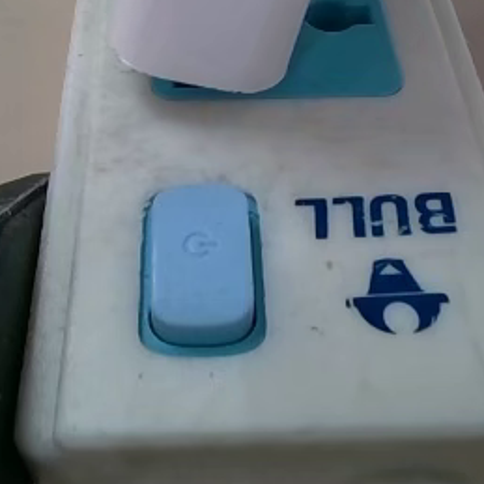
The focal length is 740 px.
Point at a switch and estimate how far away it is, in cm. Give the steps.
Location: (199, 266)
Edges: (200, 184), (200, 348)
Apparent span = 348 - 184 = 164 px
Physical span ≈ 1.8 cm
Depth = focal length × physical span / apparent span = 740 × 1.8 / 164 = 8.1 cm
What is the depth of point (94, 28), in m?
0.103
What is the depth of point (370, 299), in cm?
7.7
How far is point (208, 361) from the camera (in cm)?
7.3
